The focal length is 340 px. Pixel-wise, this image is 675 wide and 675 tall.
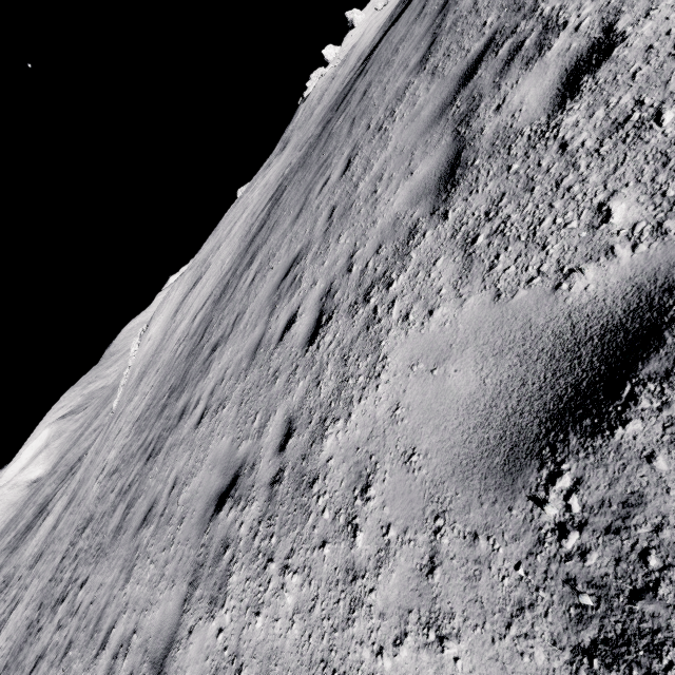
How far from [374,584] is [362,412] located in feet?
3.72

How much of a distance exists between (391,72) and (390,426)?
8.39m

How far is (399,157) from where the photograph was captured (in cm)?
460

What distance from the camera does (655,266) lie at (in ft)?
5.00

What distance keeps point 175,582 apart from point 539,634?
14.8 ft

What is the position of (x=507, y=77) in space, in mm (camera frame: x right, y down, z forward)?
(1627, -2484, 3225)

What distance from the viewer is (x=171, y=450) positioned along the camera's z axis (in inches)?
307

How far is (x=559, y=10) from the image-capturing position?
3029mm

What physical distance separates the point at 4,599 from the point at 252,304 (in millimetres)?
45849

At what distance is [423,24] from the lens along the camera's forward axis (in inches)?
285

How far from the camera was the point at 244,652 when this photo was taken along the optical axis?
2.60 meters

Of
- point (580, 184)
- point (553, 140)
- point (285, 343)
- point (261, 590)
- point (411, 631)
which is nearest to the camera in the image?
point (411, 631)

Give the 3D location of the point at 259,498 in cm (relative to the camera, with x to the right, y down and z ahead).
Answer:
(-79, 165, 346)

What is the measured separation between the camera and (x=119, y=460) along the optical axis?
49.5 ft

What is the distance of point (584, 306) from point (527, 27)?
3.41 meters

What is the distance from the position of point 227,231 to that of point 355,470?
107 ft

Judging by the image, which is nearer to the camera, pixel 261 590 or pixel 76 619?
pixel 261 590

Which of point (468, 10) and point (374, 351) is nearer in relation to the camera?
point (374, 351)

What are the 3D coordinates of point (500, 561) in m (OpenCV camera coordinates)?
(0.72, 1.00, 1.50)

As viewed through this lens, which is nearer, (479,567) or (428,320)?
(479,567)

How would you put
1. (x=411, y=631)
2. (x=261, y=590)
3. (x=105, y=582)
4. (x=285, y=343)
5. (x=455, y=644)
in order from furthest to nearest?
(x=105, y=582) → (x=285, y=343) → (x=261, y=590) → (x=411, y=631) → (x=455, y=644)

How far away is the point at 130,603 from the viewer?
527 centimetres

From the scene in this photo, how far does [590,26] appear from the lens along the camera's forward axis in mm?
2592
